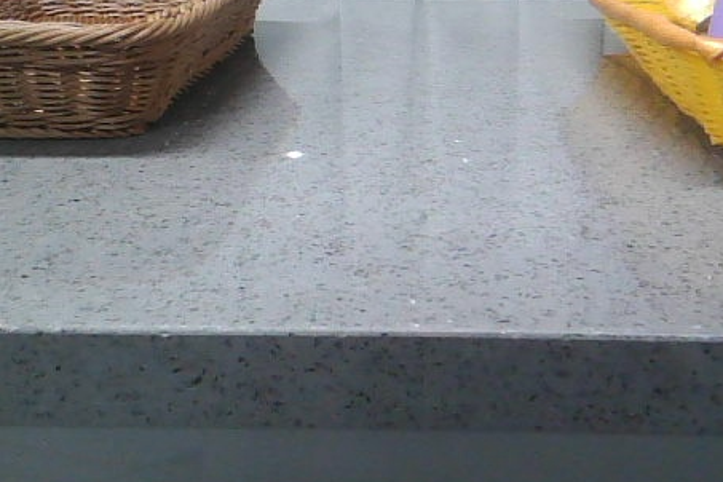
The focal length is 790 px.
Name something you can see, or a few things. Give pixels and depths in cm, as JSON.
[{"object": "brown wicker basket", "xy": [64, 40], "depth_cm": 35.9}]
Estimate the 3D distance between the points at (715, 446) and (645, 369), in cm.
6.2
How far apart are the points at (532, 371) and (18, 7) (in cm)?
57.4
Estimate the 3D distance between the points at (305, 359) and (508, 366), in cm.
6.6
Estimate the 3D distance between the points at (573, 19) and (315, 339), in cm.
66.2
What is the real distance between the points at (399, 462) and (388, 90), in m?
0.625
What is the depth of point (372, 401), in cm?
26.1
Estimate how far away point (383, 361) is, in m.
0.255
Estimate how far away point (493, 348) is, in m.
0.251
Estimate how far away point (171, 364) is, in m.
0.256
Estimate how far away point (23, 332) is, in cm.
25.4
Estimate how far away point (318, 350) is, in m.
0.253
